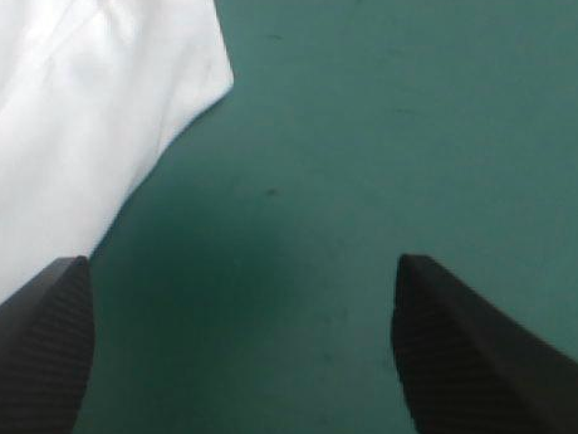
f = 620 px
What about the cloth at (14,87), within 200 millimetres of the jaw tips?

yes

